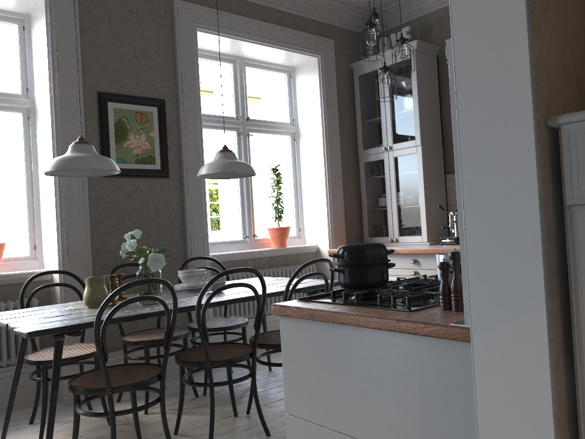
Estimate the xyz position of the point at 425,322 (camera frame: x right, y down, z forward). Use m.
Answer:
(0.33, 0.25, 1.29)

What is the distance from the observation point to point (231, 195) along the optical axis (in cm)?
927

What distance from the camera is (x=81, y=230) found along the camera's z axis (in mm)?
3746

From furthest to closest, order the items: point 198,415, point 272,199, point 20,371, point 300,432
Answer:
point 272,199, point 198,415, point 20,371, point 300,432

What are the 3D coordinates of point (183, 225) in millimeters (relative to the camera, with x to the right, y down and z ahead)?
(-868, 50, 4271)

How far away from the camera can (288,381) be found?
5.68ft

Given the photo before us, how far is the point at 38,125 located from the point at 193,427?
2.40m

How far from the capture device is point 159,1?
13.9 ft

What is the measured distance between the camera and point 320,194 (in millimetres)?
5327

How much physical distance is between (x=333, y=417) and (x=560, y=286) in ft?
2.65

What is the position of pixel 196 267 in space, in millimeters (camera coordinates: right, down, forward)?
(-763, 382, 4299)

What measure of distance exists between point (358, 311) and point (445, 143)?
13.1ft

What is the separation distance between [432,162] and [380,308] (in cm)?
371

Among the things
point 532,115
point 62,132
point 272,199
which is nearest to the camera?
point 532,115

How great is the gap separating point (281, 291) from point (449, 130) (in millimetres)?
2819

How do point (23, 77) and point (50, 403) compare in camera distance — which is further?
point (23, 77)

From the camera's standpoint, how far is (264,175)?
9744 millimetres

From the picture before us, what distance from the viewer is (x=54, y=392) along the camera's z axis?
8.05 feet

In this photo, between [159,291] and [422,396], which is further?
[159,291]

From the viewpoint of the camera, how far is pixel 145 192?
4084 mm

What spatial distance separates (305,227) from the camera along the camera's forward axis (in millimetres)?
5521

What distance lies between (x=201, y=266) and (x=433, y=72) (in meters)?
2.85

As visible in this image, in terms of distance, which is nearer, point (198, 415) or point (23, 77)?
point (198, 415)
